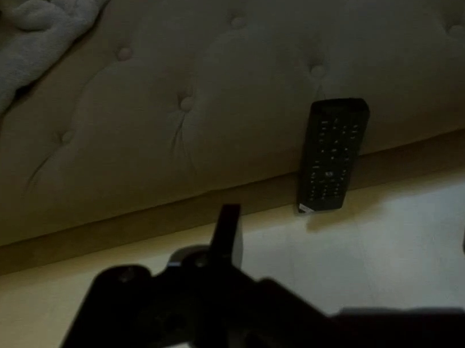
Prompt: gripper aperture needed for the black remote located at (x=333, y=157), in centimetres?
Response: About 6 centimetres

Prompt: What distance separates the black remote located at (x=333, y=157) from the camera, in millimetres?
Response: About 417 millimetres

